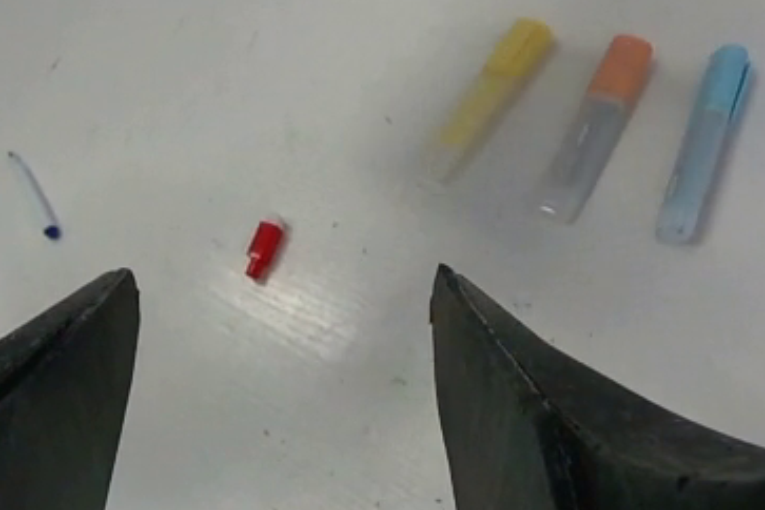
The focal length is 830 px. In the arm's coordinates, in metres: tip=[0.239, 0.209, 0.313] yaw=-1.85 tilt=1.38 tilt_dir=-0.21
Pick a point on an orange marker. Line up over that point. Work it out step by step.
Orange marker: pixel (618, 83)
Where the gripper would land: (510, 507)
Offset right in the picture ≈ 0.086 m
Offset up in the picture ≈ 0.220 m
Picture right, in the arm's axes = (cos(yaw), sin(yaw)) = (cos(-1.85), sin(-1.85)) = (-0.276, -0.961)
Picture up, in the arm's axes = (-sin(yaw), cos(yaw)) = (0.961, -0.276)
Move = offset right · picture right + offset up · picture up = 0.086 · (-0.276, -0.961) + 0.220 · (0.961, -0.276) = (0.188, -0.143) m
New position = tip + move = (0.239, 0.209) + (0.188, -0.143) = (0.427, 0.066) m
Distance to move = √(0.188² + (-0.143)²) = 0.236 m
Already lined up (within 0.02 m)? 0.236 ≥ 0.02, so no
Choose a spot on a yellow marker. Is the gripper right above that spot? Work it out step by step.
Yellow marker: pixel (530, 41)
Where the gripper would land: (510, 507)
Offset right in the picture ≈ 0.041 m
Offset up in the picture ≈ 0.263 m
Picture right, in the arm's axes = (cos(yaw), sin(yaw)) = (cos(-1.85), sin(-1.85)) = (-0.276, -0.961)
Picture up, in the arm's axes = (-sin(yaw), cos(yaw)) = (0.961, -0.276)
Move = offset right · picture right + offset up · picture up = 0.041 · (-0.276, -0.961) + 0.263 · (0.961, -0.276) = (0.241, -0.112) m
New position = tip + move = (0.239, 0.209) + (0.241, -0.112) = (0.480, 0.097) m
Distance to move = √(0.241² + (-0.112)²) = 0.266 m
Lined up (within 0.02 m)? 0.266 ≥ 0.02, so no
